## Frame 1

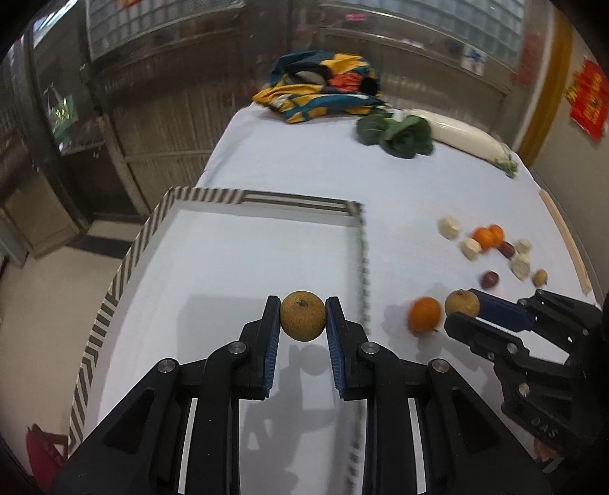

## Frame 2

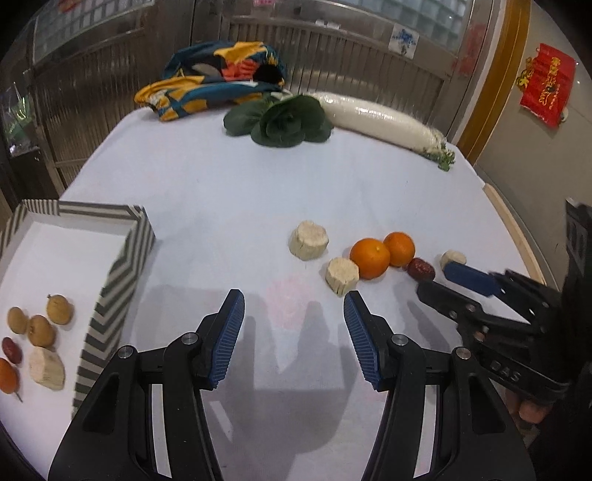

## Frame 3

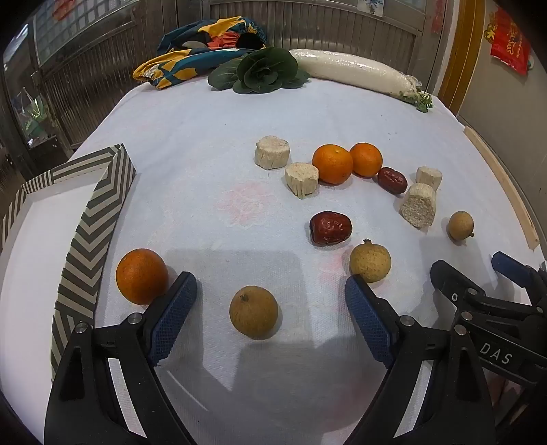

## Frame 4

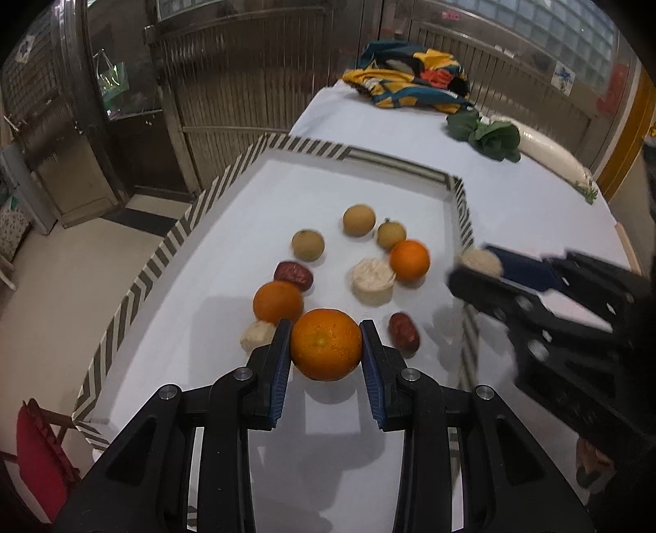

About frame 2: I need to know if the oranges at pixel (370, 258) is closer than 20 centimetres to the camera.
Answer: Yes
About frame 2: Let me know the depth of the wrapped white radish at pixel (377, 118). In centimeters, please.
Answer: 36
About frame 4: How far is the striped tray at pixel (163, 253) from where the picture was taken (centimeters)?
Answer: 16
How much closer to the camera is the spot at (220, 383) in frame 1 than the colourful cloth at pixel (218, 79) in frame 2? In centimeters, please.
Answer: 27
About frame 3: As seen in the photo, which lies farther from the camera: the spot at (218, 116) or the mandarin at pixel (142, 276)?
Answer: spot at (218, 116)
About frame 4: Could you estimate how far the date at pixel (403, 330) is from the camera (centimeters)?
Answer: 15
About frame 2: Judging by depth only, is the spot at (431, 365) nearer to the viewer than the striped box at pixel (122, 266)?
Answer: Yes
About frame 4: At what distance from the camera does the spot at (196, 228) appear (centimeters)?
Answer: 19
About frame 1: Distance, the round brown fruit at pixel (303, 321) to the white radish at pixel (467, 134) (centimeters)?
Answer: 55
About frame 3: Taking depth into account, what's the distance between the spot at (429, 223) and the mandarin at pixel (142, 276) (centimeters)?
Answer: 20
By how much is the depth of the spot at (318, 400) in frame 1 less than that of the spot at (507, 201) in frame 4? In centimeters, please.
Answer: 12
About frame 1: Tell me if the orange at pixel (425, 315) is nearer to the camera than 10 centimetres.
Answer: No
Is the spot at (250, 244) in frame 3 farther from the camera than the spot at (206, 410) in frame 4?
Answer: Yes
